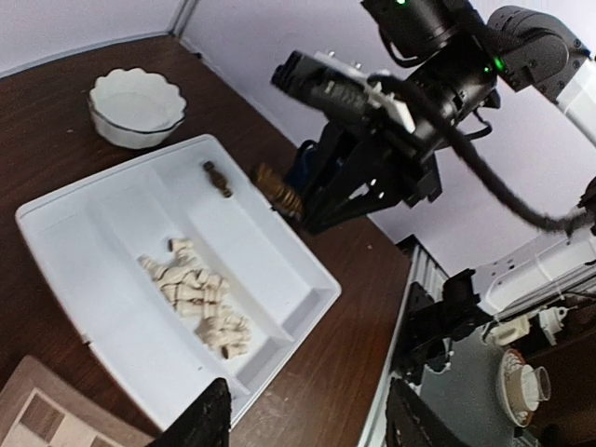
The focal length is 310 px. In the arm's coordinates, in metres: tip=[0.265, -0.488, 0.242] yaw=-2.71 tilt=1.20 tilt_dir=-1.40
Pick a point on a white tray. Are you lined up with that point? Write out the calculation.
White tray: pixel (88, 230)
Spot straight below the gripper: (170, 417)
Gap right in the image ≈ -0.133 m
Gap up in the image ≈ 0.155 m
Image right, in the arm's axes = (cos(yaw), sin(yaw)) = (cos(-2.71), sin(-2.71)) = (-0.908, -0.418)
Image up, in the arm's axes = (-sin(yaw), cos(yaw)) = (0.418, -0.908)
Move = gap right × image right + gap up × image up = -0.133 × (-0.908, -0.418) + 0.155 × (0.418, -0.908) = (0.186, -0.085) m
Goal = tip + move = (0.265, -0.488) + (0.186, -0.085) = (0.451, -0.573) m
Distance to move = √(0.186² + (-0.085)²) = 0.205 m
Lined up (within 0.02 m)? 0.205 ≥ 0.02, so no
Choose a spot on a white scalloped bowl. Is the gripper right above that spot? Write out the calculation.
White scalloped bowl: pixel (137, 109)
Spot straight below the gripper: (170, 417)
Gap right in the image ≈ -0.162 m
Gap up in the image ≈ 0.355 m
Image right, in the arm's axes = (cos(yaw), sin(yaw)) = (cos(-2.71), sin(-2.71)) = (-0.908, -0.418)
Image up, in the arm's axes = (-sin(yaw), cos(yaw)) = (0.418, -0.908)
Move = gap right × image right + gap up × image up = -0.162 × (-0.908, -0.418) + 0.355 × (0.418, -0.908) = (0.295, -0.255) m
Goal = tip + move = (0.265, -0.488) + (0.295, -0.255) = (0.560, -0.743) m
Distance to move = √(0.295² + (-0.255)²) = 0.390 m
Lined up (within 0.02 m)? 0.390 ≥ 0.02, so no
